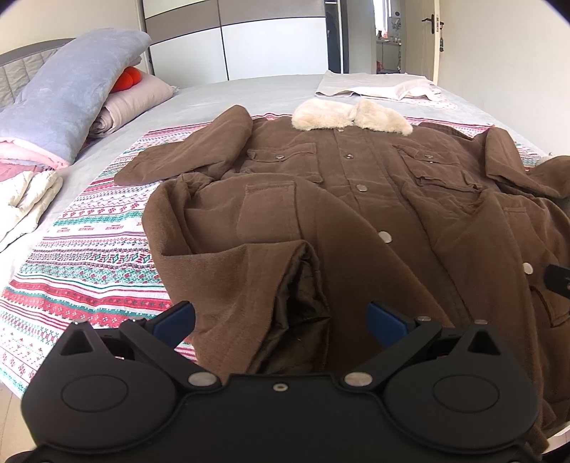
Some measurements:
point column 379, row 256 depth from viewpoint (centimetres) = 18.8
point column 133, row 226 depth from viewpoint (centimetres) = 33.5
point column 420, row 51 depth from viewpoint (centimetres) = 168.9
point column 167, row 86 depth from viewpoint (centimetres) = 119.0
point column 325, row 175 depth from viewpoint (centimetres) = 38.2
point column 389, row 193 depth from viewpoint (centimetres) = 32.5
